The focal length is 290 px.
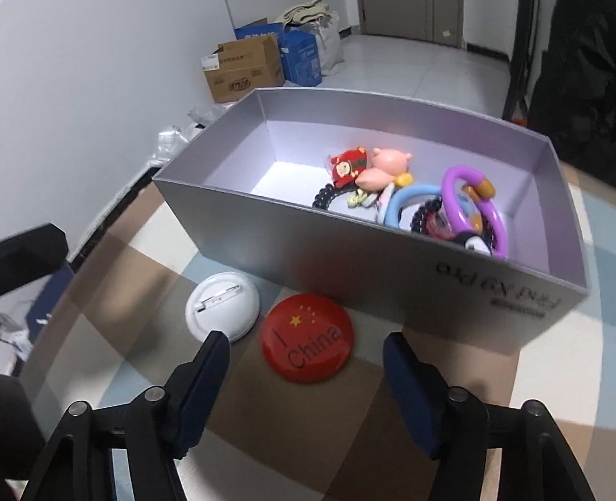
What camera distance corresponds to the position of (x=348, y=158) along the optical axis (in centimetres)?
16.6

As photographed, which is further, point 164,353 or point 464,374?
point 164,353

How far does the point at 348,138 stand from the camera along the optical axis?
169 mm

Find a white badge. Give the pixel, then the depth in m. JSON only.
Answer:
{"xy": [224, 306], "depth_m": 0.142}

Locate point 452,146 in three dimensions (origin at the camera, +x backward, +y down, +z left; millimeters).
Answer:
(-140, -60, -81)

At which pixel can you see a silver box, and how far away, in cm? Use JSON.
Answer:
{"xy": [393, 260], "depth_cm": 9.0}

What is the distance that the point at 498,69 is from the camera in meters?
1.332

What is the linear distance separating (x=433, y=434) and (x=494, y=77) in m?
1.989

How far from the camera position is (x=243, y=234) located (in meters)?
0.121

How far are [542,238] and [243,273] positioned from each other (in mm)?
156

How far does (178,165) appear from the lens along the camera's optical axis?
13.0cm

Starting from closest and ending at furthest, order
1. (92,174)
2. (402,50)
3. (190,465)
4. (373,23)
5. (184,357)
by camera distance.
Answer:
1. (190,465)
2. (184,357)
3. (92,174)
4. (402,50)
5. (373,23)

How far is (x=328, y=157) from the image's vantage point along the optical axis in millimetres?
187

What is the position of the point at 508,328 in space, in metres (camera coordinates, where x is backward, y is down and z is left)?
(-0.089, 0.030, -0.079)

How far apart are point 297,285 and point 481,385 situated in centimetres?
10.1

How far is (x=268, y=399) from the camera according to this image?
114mm

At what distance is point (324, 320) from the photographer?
0.414ft

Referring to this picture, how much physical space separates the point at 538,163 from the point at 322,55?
1.424 metres
